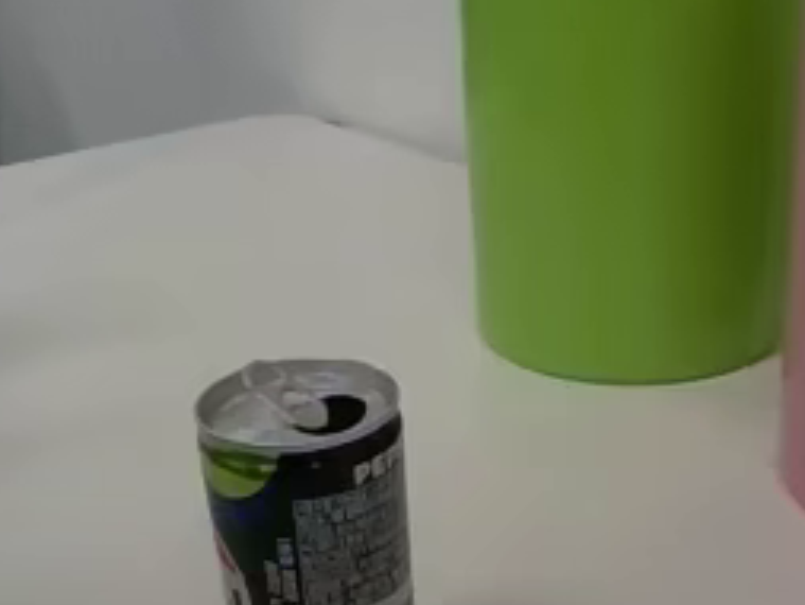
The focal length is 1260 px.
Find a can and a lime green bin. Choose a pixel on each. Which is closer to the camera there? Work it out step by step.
Can: at (303, 491), depth ≈ 30.3 cm
Lime green bin: at (628, 55), depth ≈ 49.8 cm
Comparison: 30.3 < 49.8
Closer: can
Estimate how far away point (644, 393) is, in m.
0.558
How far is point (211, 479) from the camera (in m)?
0.312
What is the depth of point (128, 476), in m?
0.506
